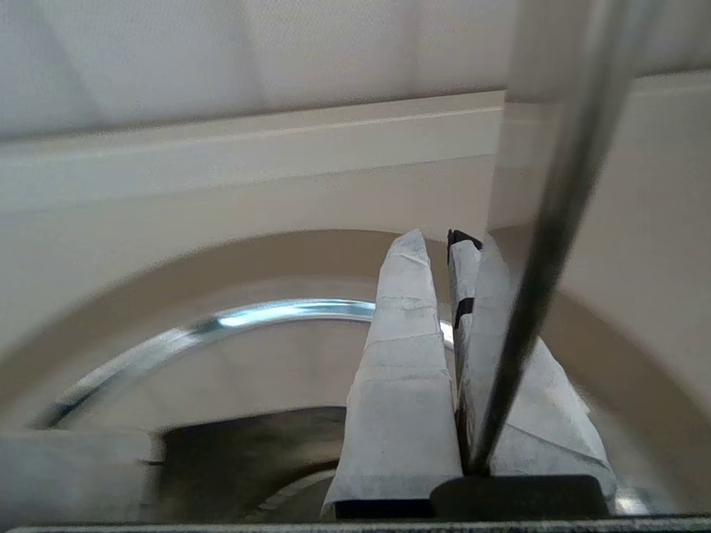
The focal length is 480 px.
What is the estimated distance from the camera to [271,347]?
190mm

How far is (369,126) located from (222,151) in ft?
0.241

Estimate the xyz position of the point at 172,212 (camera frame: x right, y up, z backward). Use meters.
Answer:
(-0.089, 0.027, -0.243)

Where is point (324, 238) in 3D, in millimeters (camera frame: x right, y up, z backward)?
(-14, 13, -220)

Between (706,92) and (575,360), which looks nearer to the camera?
(575,360)

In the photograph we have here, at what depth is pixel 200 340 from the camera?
0.634 feet

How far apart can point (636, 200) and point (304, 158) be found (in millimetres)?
174

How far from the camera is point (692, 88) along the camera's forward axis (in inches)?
9.94

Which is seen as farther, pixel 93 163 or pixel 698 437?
pixel 93 163

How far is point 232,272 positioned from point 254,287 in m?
0.014

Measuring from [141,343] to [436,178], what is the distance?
0.157 meters

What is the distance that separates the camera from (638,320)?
0.194m

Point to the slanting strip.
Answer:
(560,184)

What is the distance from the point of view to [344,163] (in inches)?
9.94

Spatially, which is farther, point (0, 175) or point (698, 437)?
point (0, 175)

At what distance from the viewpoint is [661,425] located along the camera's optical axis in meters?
0.164

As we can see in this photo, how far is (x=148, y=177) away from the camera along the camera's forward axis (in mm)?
246

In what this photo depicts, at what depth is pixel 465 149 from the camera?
25.3 centimetres
